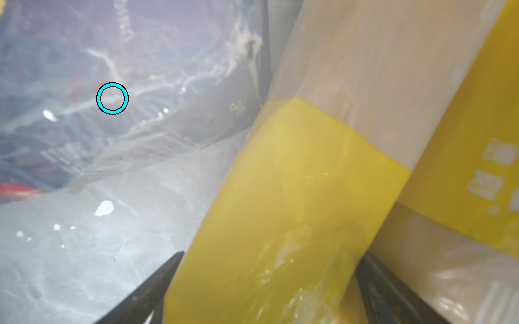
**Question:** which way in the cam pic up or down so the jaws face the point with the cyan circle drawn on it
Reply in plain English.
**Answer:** To face the point with the cyan circle drawn on it head-on, the arm should shift in its camera frame up.

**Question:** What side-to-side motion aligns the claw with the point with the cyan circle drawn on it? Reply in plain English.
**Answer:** Centering the tool tip on the point with the cyan circle drawn on it calls for a sideways translation of 43 mm to the left.

